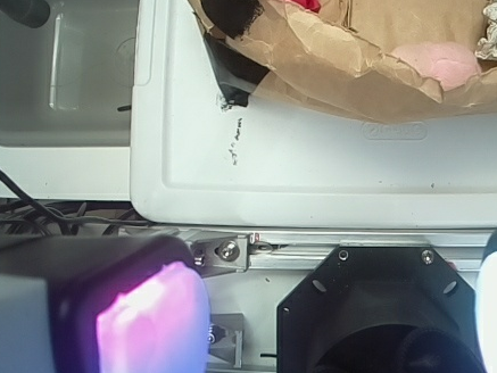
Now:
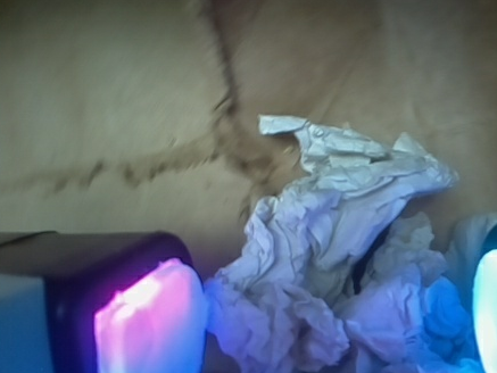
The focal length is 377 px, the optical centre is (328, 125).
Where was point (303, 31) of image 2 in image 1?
out of view
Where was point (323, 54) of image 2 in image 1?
out of view
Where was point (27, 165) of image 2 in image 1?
out of view
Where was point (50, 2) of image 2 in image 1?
out of view
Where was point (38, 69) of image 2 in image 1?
out of view
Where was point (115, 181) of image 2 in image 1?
out of view
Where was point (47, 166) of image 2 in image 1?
out of view
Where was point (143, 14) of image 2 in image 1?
out of view
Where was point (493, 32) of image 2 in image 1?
out of view
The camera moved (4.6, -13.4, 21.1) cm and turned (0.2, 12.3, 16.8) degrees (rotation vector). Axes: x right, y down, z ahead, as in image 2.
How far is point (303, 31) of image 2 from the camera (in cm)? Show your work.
Same point in image 1: out of view, so can't triangulate
Depth ≈ 10.0 cm
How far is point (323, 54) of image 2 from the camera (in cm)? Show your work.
Same point in image 1: out of view, so can't triangulate
Depth ≈ 10.1 cm
